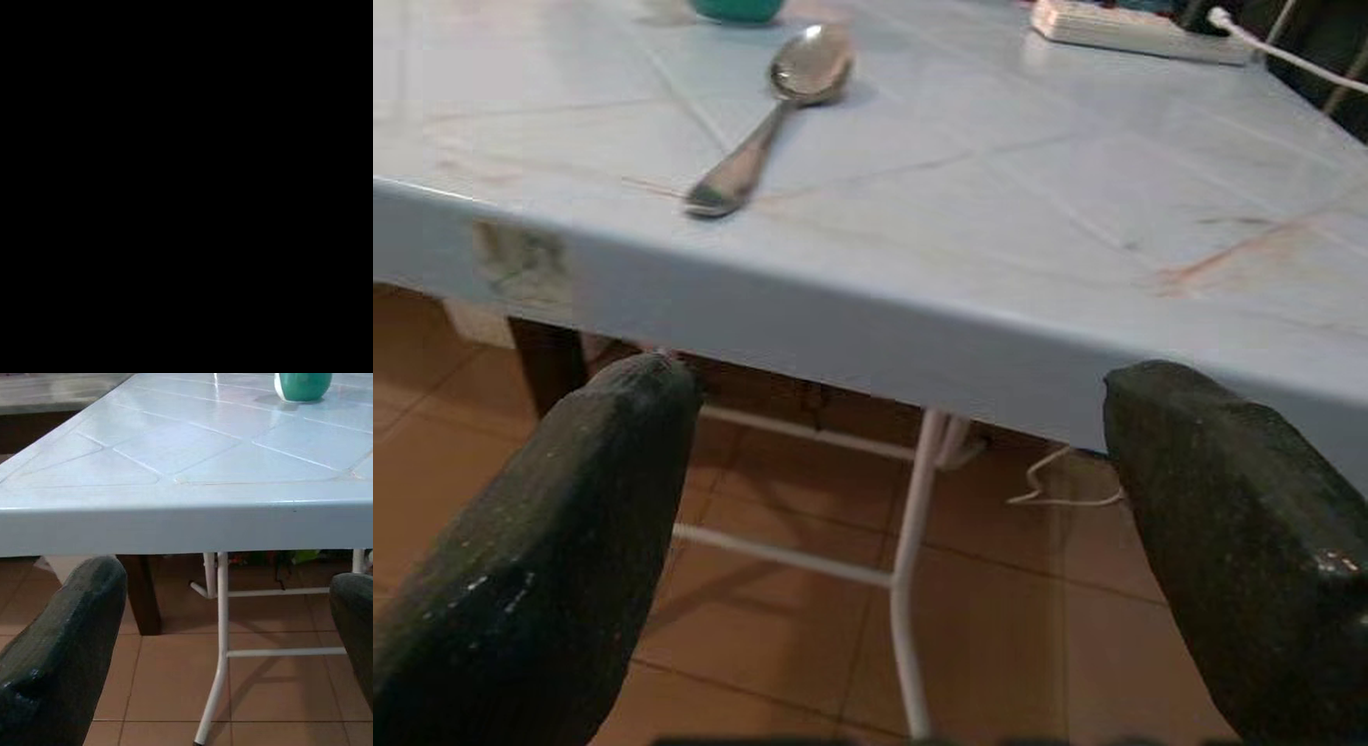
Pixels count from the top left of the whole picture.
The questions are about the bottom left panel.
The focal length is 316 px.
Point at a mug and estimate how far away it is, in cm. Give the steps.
Pixel: (302, 385)
Opposite edges: (274, 387), (329, 387)
Apparent size = 329 - 274 = 55 px
True size: about 7.3 cm
Distance from the camera = focal length * true size / apparent size = 316 * 7.3 / 55 = 41.9 cm
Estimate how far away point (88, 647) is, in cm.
7.0
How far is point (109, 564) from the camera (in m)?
0.09
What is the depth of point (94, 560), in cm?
9.3
